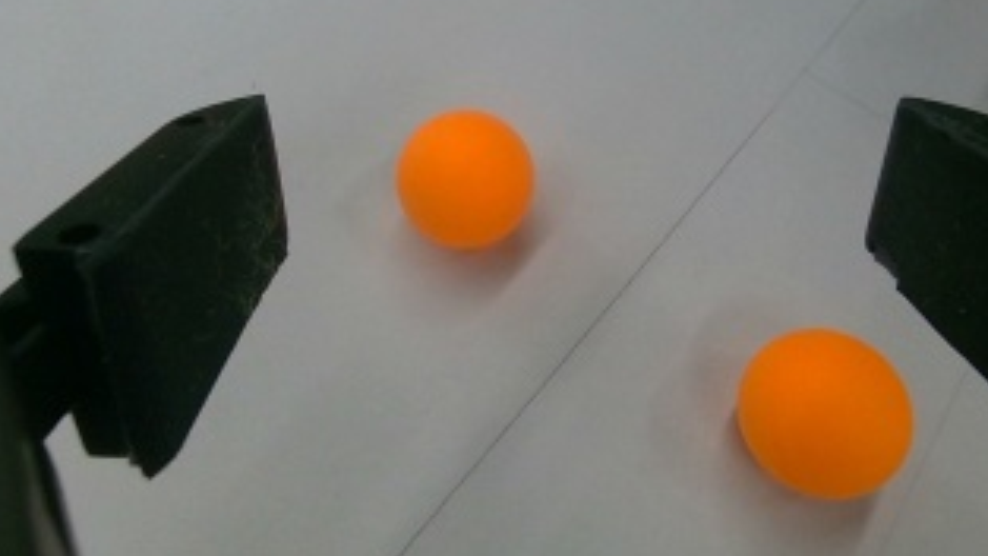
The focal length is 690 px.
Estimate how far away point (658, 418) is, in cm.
18.7
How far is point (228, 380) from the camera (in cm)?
18.5
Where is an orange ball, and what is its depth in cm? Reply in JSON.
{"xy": [825, 399], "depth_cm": 15.5}
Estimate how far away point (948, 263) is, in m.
0.082
